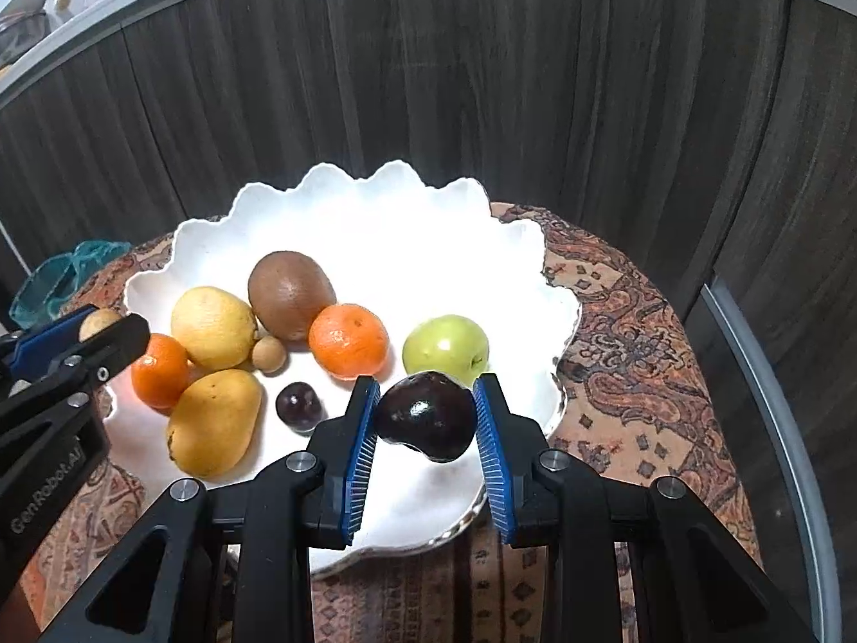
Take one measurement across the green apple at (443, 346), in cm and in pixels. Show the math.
True size ≈ 4.5 cm
Edges: (405, 338), (488, 357)
Size in the image = √((488 − 405)² + (357 − 338)²) = 85 px
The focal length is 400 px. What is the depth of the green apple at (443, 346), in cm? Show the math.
Distance = focal length × true size / size in the image = 400 × 4.5 / 85 = 21.2 cm
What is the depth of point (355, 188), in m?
0.31
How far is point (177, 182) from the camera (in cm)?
70.4
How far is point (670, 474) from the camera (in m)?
0.18
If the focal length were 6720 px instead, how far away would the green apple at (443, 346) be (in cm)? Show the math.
Distance = focal length × true size / size in the image = 6720 × 4.5 / 85 = 355.8 cm
